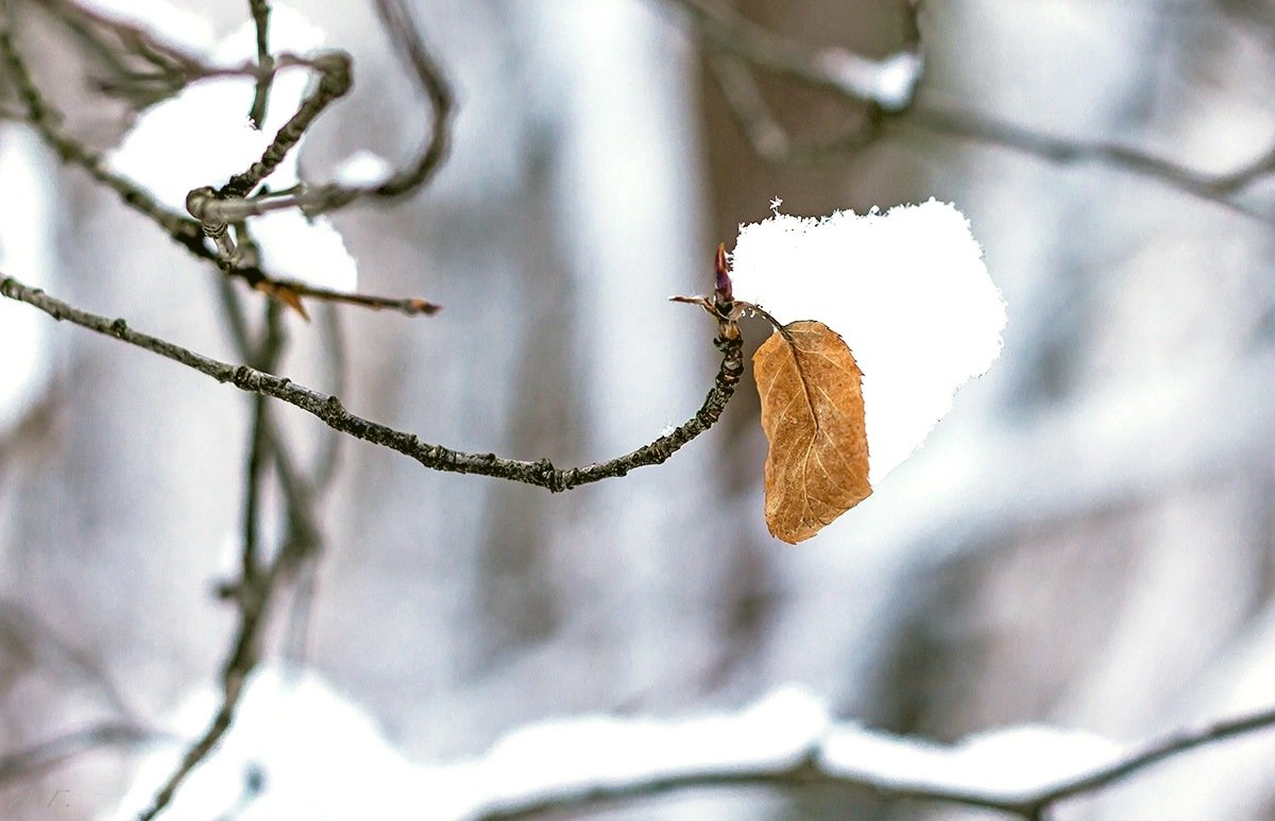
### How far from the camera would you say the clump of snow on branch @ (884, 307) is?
312 mm.

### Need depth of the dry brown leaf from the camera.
299 mm.

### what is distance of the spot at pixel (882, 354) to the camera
309 mm.

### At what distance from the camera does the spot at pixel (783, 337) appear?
301 mm.

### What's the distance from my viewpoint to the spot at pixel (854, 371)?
299 mm.

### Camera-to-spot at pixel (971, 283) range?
303 mm.

